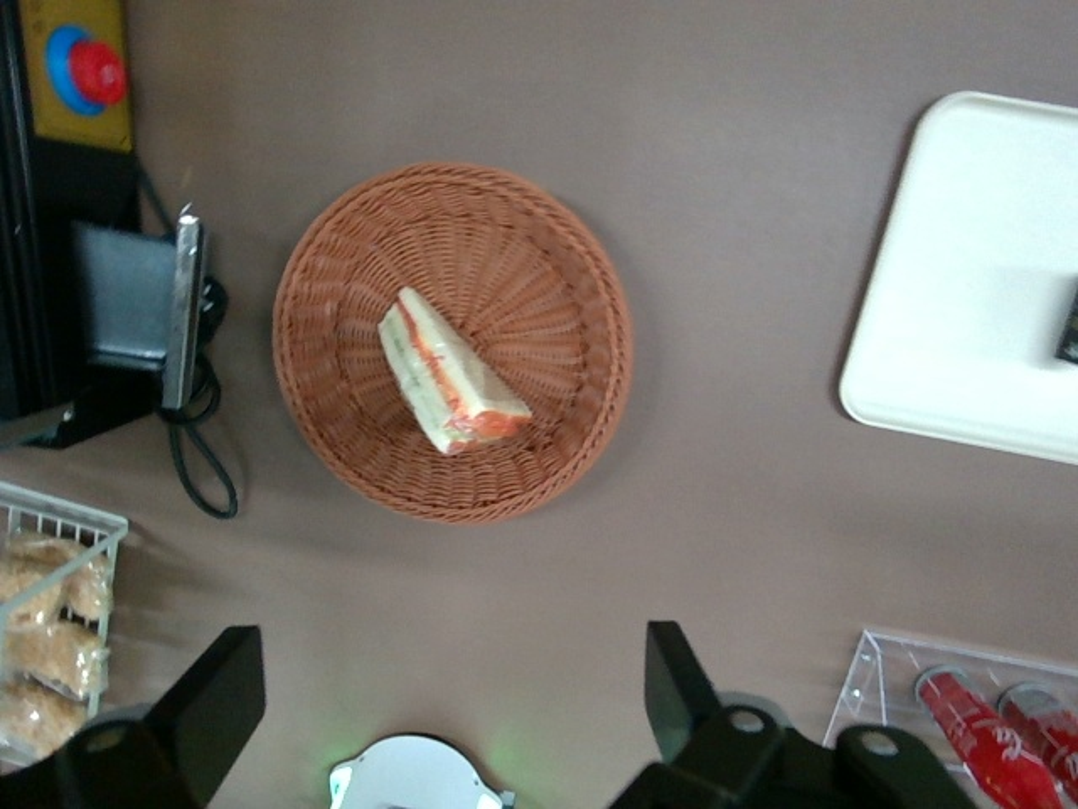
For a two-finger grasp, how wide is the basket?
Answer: It's about 29.2 centimeters across.
